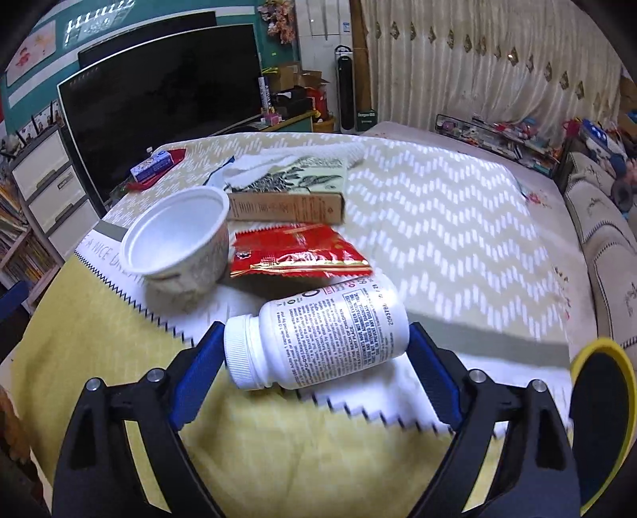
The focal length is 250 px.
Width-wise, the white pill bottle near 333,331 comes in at 4.1cm.
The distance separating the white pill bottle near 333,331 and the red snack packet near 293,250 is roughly 5.2cm.
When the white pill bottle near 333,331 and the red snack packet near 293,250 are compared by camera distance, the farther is the red snack packet.
